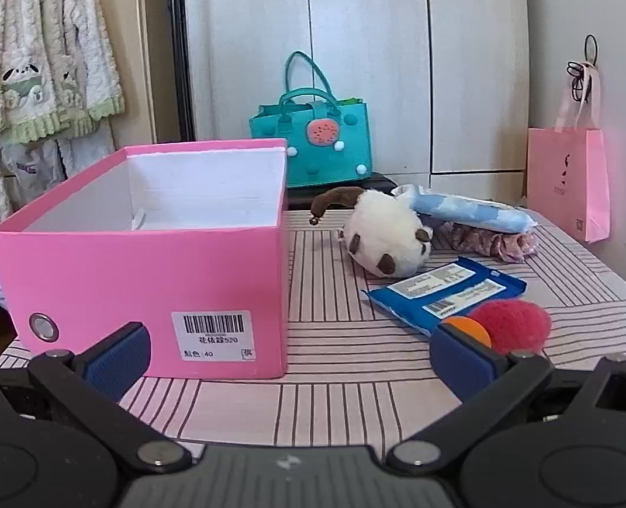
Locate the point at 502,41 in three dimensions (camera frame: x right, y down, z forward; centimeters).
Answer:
(60.7, -65.1, 115.7)

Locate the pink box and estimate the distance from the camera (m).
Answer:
(144, 292), 0.253 m

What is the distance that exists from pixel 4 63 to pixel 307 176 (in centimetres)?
83.8

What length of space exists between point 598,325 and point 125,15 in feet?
4.74

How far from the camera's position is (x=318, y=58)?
3.809ft

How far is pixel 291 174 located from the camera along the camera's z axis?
1.11 meters

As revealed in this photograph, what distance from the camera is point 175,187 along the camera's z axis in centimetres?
51.7

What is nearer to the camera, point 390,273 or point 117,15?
point 390,273

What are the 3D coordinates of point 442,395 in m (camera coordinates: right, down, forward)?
(0.086, 0.094, 0.270)

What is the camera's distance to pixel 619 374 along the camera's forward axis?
0.07 m

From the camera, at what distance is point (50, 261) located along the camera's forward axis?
24.2 cm

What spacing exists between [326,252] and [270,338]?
0.716 feet

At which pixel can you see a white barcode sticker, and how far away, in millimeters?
(212, 337), 270 millimeters

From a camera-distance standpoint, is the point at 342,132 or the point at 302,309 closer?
the point at 302,309

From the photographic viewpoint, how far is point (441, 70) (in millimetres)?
1191

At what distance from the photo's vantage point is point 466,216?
41.7 cm

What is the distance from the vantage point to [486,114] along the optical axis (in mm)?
1254

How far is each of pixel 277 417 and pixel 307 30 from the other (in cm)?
113.9

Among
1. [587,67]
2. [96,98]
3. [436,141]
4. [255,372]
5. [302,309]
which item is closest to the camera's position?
[255,372]
